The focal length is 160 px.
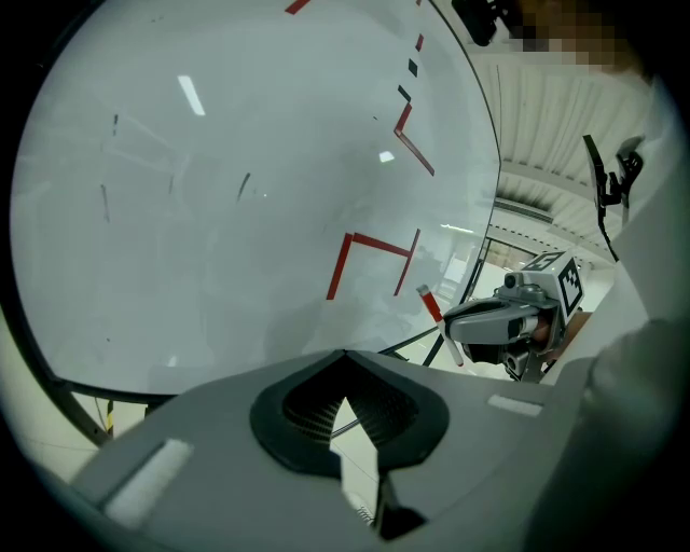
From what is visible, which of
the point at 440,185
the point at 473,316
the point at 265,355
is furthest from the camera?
the point at 440,185

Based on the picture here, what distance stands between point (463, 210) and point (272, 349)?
1.665ft

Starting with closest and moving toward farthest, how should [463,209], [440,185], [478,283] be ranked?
[440,185], [463,209], [478,283]

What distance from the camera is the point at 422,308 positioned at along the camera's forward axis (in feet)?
1.301

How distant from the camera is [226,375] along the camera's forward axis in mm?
143

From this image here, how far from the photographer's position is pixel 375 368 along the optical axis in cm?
7.9

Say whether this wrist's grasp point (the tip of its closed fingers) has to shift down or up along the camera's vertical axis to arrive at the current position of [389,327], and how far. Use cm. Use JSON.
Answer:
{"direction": "down", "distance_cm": 5.6}

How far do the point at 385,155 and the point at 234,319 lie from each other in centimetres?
23.9

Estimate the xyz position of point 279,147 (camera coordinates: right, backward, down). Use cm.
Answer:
(-5.2, -10.5, -10.1)

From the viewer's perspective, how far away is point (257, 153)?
0.320 feet

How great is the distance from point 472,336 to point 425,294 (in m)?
0.068

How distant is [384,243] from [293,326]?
0.157m

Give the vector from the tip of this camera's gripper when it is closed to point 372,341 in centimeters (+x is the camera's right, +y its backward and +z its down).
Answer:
(4.5, -18.7, 7.5)

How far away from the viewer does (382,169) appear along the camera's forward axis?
0.556ft

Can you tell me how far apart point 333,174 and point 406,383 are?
0.547ft

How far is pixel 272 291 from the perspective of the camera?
5.80 inches

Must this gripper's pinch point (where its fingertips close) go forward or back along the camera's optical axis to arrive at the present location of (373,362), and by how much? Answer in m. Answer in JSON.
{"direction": "back", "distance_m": 0.024}

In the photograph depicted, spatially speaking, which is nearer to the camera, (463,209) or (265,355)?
(265,355)

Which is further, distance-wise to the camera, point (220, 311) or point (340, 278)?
point (340, 278)

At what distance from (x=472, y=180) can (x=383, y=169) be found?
385 mm

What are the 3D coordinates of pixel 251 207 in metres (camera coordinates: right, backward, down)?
(-0.073, -0.112, -0.052)

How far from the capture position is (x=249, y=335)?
0.147 m

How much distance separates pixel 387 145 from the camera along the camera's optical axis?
160 millimetres

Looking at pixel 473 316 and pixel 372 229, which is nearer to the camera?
pixel 473 316

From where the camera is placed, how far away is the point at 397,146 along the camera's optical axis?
0.551 ft

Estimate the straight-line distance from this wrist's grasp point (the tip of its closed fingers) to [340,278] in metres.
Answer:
0.096

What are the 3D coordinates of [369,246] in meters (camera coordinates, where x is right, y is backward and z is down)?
(0.030, -0.202, -0.035)
